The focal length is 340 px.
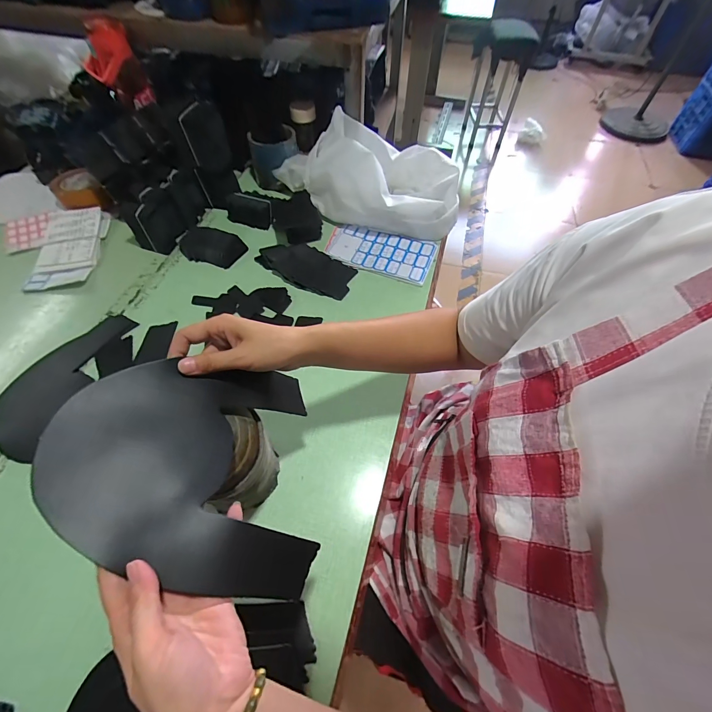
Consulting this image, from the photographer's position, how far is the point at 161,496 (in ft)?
0.906

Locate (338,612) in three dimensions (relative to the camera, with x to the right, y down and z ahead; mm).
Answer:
(-21, 295, 394)

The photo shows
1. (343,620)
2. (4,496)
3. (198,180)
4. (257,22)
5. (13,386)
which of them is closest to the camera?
(343,620)

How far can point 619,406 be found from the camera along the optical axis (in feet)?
0.635

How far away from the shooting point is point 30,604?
39.7 cm

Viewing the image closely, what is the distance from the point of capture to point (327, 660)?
0.369 m

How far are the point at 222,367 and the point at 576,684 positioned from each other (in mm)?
323

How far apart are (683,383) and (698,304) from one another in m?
0.045

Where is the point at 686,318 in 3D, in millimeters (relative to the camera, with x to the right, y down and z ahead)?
(175, -20, 181)

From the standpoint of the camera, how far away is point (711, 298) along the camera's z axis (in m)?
0.177

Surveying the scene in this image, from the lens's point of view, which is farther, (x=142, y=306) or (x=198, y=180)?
(x=198, y=180)

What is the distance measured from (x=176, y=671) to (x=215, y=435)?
0.542 feet

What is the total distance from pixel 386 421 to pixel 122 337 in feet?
1.545

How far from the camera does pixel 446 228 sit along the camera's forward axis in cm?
71.5

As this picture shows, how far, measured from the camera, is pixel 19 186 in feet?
2.571

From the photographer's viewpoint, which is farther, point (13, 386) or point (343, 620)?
point (13, 386)

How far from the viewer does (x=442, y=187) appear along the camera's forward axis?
719mm

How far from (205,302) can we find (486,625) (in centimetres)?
60.8

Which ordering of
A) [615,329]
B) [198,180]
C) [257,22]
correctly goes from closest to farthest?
[615,329]
[257,22]
[198,180]

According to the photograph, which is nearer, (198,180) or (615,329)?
(615,329)

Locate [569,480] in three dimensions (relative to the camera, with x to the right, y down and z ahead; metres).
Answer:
(0.123, 0.072, 0.198)

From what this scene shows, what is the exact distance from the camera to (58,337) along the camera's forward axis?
591 mm

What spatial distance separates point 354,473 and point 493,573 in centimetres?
26.8
